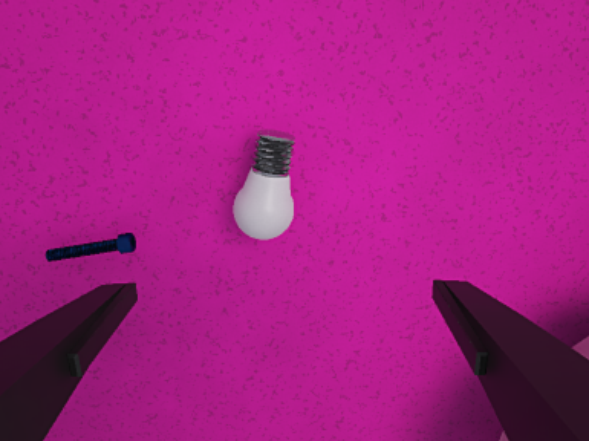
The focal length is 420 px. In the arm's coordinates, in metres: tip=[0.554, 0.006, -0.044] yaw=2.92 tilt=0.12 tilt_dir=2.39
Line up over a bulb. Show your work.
Bulb: pixel (266, 187)
Spot straight below the gripper: (276, 211)
Gap right in the image ≈ -0.002 m
Gap up in the image ≈ 0.009 m
Image right, in the arm's axes = (cos(yaw), sin(yaw)) = (cos(2.92), sin(2.92)) = (-0.976, 0.220)
Image up, in the arm's axes = (-sin(yaw), cos(yaw)) = (-0.220, -0.976)
Move = gap right × image right + gap up × image up = -0.002 × (-0.976, 0.220) + 0.009 × (-0.220, -0.976) = (0.000, -0.009) m
Target = tip + move = (0.554, 0.006) + (0.000, -0.009) = (0.554, -0.003) m
Distance to move = √(0.000² + (-0.009)²) = 0.009 m
Lined up before moving (within 0.02 m)? 0.009 < 0.02, so yes
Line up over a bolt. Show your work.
Bolt: pixel (94, 248)
Spot straight below the gripper: (276, 211)
Gap right in the image ≈ -0.069 m
Gap up in the image ≈ -0.018 m
Image right, in the arm's axes = (cos(yaw), sin(yaw)) = (cos(2.92), sin(2.92)) = (-0.976, 0.220)
Image up, in the arm's axes = (-sin(yaw), cos(yaw)) = (-0.220, -0.976)
Move = gap right × image right + gap up × image up = -0.069 × (-0.976, 0.220) + (-0.018) × (-0.220, -0.976) = (0.071, 0.002) m
Target = tip + move = (0.554, 0.006) + (0.071, 0.002) = (0.625, 0.008) m
Distance to move = √(0.071² + 0.002²) = 0.071 m
Lined up before moving (within 0.02 m)? 0.071 ≥ 0.02, so no
